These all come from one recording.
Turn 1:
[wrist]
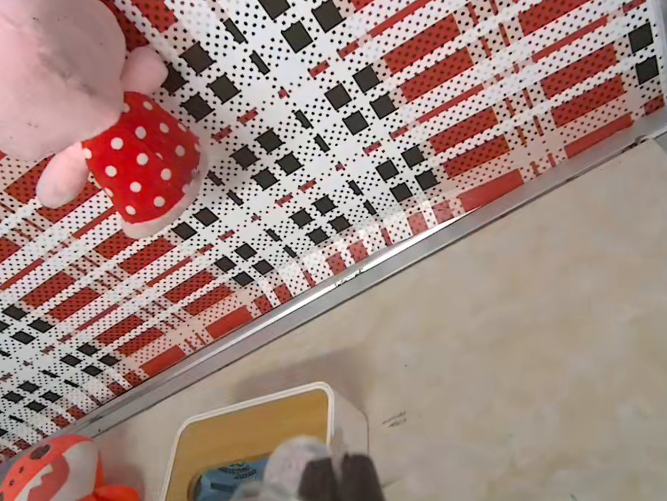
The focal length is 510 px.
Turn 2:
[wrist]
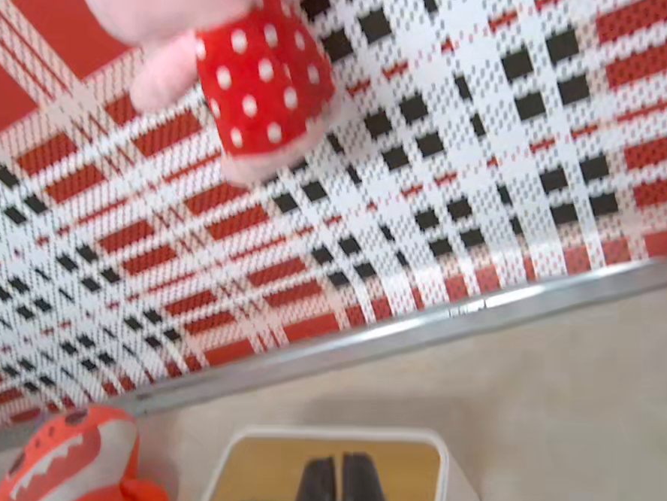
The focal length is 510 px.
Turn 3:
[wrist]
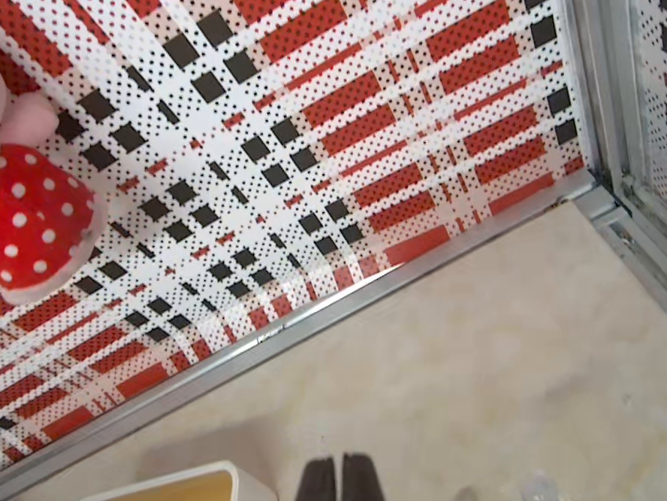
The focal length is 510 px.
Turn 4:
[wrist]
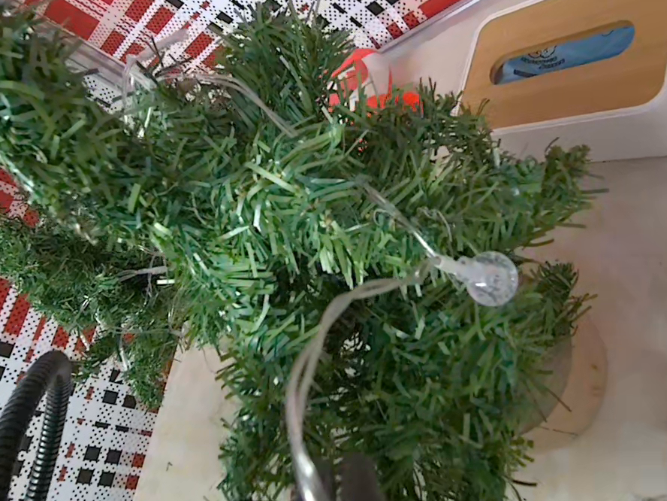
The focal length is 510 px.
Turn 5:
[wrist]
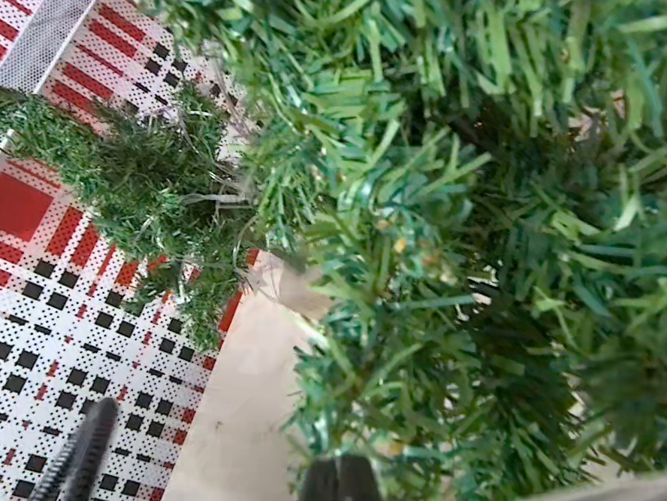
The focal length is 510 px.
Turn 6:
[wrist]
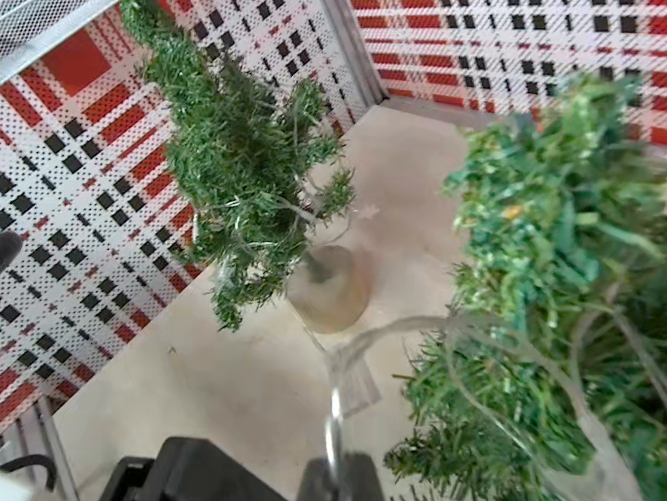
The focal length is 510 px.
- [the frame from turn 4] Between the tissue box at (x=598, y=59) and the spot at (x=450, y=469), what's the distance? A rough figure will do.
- ~31 cm
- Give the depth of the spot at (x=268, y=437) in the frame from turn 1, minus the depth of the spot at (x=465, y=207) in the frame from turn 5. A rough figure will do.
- 33 cm
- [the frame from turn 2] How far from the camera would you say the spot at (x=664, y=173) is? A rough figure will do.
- ~39 cm
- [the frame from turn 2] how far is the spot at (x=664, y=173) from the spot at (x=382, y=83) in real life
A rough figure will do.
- ~23 cm
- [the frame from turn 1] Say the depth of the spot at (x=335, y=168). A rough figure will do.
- ~53 cm
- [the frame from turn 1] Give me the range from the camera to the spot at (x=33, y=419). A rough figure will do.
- ~75 cm
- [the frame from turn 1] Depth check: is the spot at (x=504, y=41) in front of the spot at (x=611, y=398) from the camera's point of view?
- No
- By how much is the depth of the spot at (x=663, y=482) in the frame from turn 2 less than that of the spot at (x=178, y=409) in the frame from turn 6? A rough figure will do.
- 36 cm
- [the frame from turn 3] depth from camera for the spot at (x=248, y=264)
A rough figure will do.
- ~54 cm
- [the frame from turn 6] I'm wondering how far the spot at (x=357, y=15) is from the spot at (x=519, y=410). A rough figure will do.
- ~82 cm
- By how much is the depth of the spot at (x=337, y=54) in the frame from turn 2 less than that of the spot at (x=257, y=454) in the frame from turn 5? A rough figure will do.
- 23 cm
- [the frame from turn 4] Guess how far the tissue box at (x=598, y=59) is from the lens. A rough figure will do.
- ~36 cm
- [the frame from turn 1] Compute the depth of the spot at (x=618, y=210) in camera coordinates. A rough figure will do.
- ~44 cm
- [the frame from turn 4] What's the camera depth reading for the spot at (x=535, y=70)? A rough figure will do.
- ~41 cm
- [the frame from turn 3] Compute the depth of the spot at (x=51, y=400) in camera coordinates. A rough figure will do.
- ~62 cm
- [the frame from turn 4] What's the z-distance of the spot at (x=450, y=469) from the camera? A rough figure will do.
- ~19 cm
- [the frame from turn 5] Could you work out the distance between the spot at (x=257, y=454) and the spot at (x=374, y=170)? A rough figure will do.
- ~54 cm
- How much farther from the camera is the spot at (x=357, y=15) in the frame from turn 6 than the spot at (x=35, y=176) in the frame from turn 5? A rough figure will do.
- 16 cm
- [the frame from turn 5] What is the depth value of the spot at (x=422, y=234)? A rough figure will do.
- ~11 cm
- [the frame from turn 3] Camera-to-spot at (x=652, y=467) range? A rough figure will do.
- ~33 cm
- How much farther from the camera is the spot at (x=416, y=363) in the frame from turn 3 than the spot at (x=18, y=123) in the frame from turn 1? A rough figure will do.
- 13 cm
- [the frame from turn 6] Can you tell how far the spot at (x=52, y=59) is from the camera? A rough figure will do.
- ~65 cm
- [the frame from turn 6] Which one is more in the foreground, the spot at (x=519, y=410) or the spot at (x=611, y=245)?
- The spot at (x=611, y=245)
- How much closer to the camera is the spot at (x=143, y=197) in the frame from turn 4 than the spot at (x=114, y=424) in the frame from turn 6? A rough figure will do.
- 49 cm
